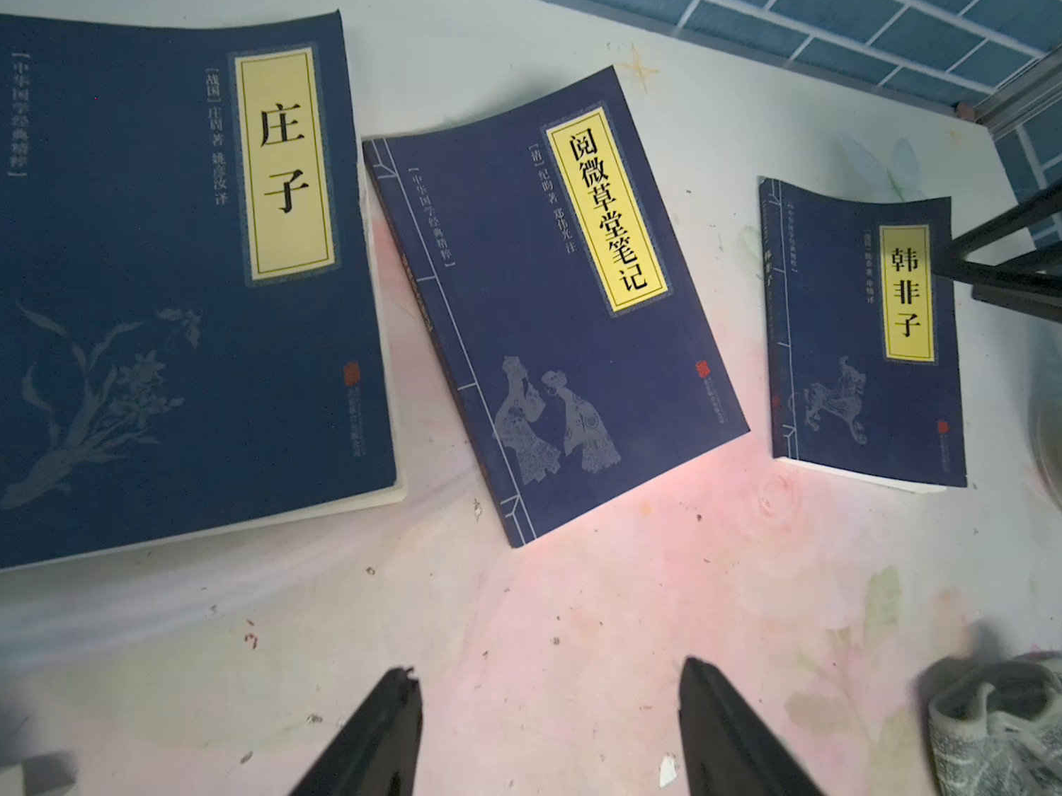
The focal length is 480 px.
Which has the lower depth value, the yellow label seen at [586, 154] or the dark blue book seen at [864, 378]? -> the yellow label
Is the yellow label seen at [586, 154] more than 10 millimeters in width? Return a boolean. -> true
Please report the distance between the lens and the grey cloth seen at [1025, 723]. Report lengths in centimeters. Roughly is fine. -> 26 centimeters
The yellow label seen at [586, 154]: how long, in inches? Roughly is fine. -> 4 inches
